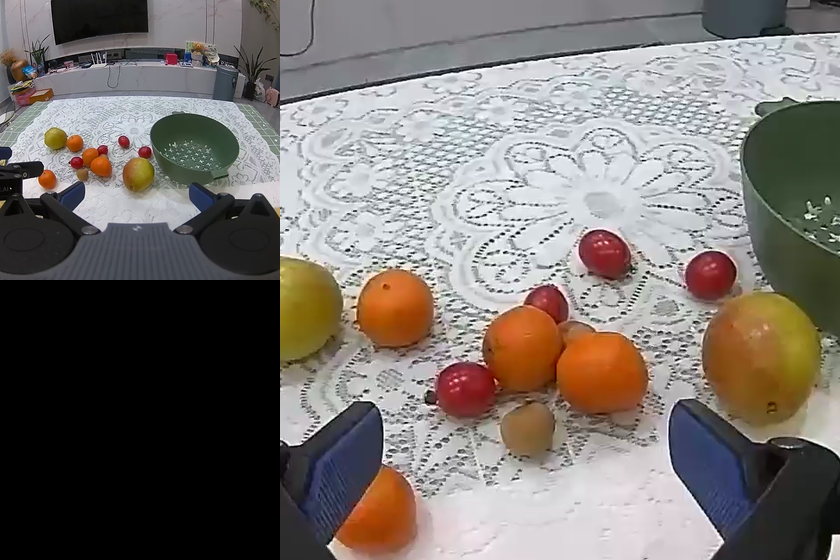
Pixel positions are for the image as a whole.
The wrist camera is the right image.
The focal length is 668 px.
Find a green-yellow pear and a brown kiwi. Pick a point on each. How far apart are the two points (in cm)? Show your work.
Green-yellow pear: at (285, 308), depth ≈ 35.8 cm
Brown kiwi: at (528, 429), depth ≈ 32.2 cm
Difference in the image plane ≈ 14.7 cm
Depth difference = 35.8 − 32.2 = 3.6 cm
Distance = √(difference in the image plane² + depth difference²) = √(14.7² + 3.6²) = 15.1 cm
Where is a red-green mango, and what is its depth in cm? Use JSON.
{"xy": [760, 358], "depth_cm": 30.9}
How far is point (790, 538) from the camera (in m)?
0.073
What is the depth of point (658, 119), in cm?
58.5
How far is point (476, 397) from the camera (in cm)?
34.1
